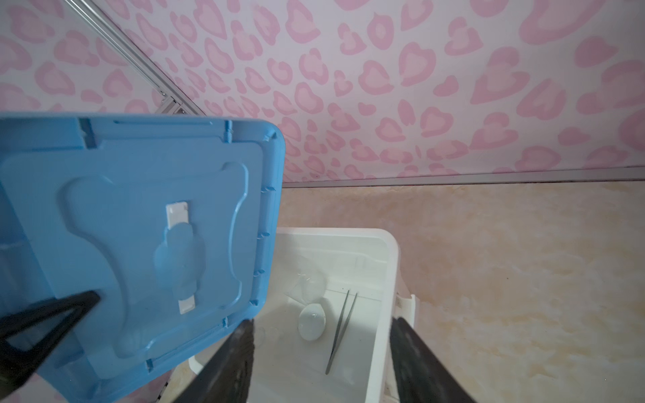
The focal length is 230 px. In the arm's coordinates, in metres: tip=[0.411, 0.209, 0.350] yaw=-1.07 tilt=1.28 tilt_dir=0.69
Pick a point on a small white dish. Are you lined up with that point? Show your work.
Small white dish: at (312, 321)
Going straight down, the gripper lands at: (452, 395)
Gap right in the image ~ -0.221 m
Gap up in the image ~ 0.123 m
Image right, in the arm's axes = (cos(yaw), sin(yaw)) = (cos(-1.07), sin(-1.07)) = (0.480, -0.877)
Image up, in the arm's axes = (-sin(yaw), cos(yaw)) = (0.877, 0.480)
Move = gap right * image right + gap up * image up = -0.221 * (0.480, -0.877) + 0.123 * (0.877, 0.480) = (0.002, 0.253) m
Goal = tip + move = (0.411, 0.209) + (0.002, 0.253) = (0.413, 0.462) m
Distance to move = sqrt(0.002**2 + 0.253**2) = 0.253 m
Lined up (within 0.02 m)? 0.253 >= 0.02, so no
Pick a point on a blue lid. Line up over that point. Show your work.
Blue lid: at (104, 179)
Going straight down, the gripper lands at: (452, 395)
Gap right in the image ~ -0.160 m
Gap up in the image ~ 0.114 m
Image right, in the arm's axes = (cos(yaw), sin(yaw)) = (cos(-1.07), sin(-1.07)) = (0.480, -0.877)
Image up, in the arm's axes = (-sin(yaw), cos(yaw)) = (0.877, 0.480)
Move = gap right * image right + gap up * image up = -0.160 * (0.480, -0.877) + 0.114 * (0.877, 0.480) = (0.023, 0.195) m
Goal = tip + move = (0.411, 0.209) + (0.023, 0.195) = (0.434, 0.404) m
Distance to move = sqrt(0.023**2 + 0.195**2) = 0.196 m
Lined up before the move (within 0.02 m)? 0.196 >= 0.02, so no
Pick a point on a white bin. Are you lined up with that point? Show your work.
White bin: at (354, 256)
Going straight down, the gripper lands at: (452, 395)
Gap right in the image ~ -0.072 m
Gap up in the image ~ 0.167 m
Image right, in the arm's axes = (cos(yaw), sin(yaw)) = (cos(-1.07), sin(-1.07)) = (0.480, -0.877)
Image up, in the arm's axes = (-sin(yaw), cos(yaw)) = (0.877, 0.480)
Move = gap right * image right + gap up * image up = -0.072 * (0.480, -0.877) + 0.167 * (0.877, 0.480) = (0.112, 0.143) m
Goal = tip + move = (0.411, 0.209) + (0.112, 0.143) = (0.523, 0.352) m
Distance to move = sqrt(0.112**2 + 0.143**2) = 0.182 m
Lined up (within 0.02 m)? 0.182 >= 0.02, so no
